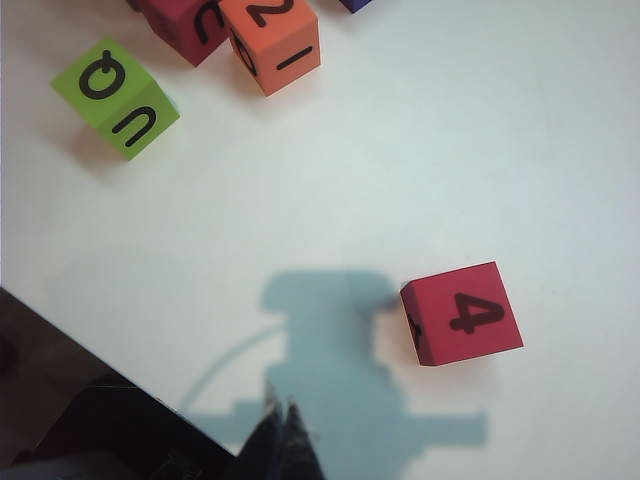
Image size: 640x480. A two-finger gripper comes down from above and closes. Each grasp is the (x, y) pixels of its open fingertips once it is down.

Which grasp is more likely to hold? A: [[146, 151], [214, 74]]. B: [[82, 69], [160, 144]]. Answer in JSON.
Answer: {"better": "B", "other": "slips"}

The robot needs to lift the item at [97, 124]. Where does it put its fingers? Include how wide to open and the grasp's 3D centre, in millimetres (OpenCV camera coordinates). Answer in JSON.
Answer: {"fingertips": [[64, 132], [166, 67]], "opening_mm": 86, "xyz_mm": [-152, -101, 332]}

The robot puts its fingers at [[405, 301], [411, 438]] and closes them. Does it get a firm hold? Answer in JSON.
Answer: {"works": false, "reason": "finger_hits_object"}

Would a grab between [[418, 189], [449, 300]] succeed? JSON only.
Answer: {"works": false, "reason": "finger_hits_object"}

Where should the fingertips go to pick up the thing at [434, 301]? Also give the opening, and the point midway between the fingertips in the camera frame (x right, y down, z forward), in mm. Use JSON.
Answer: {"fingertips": [[444, 247], [482, 387]], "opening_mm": 89, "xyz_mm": [86, 48, 288]}

